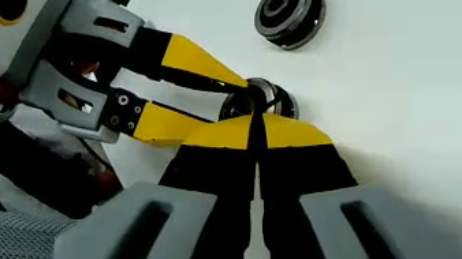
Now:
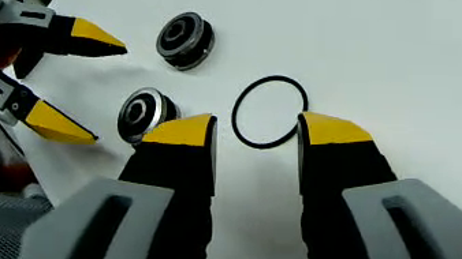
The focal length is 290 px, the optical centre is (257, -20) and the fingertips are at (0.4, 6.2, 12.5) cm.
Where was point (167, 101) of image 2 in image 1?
[278, 90]
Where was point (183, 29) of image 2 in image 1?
out of view
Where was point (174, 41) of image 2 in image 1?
[277, 16]
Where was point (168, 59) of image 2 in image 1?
[273, 38]
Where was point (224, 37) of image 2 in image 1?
[337, 1]
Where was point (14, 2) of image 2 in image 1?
out of view
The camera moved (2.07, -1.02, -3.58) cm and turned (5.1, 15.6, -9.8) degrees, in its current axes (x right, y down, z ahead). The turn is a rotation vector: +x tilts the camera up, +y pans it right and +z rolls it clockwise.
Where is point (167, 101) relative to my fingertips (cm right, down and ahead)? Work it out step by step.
In image 1: (278, 90)
Lens distortion: too large to triangulate
Depth by eye ≈ 16.9 cm
Right of the camera ≈ -5.8 cm
Down from the camera ≈ 7.8 cm
From the fingertips = (right, down, depth) - fingertips = (-5.8, 7.8, 16.9) - (0.4, 6.2, 12.5) = (-6.2, 1.6, 4.4) cm
Between the fingers? no
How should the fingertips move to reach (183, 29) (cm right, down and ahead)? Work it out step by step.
In image 1: out of view, so can't triangulate
Depth by eye ≈ 20.1 cm
Right of the camera = (x - centre x) * depth / focal length = (183 - 257) * 20.1 / 290 = -5.1 cm
Down from the camera = (y - centre y) * depth / focal length = (29 - (-20)) * 20.1 / 290 = 3.4 cm
From the fingertips = (right, down, depth) - fingertips = (-5.1, 3.4, 20.1) - (0.4, 6.2, 12.5) = (-5.5, -2.8, 7.6) cm
Between the fingers? no
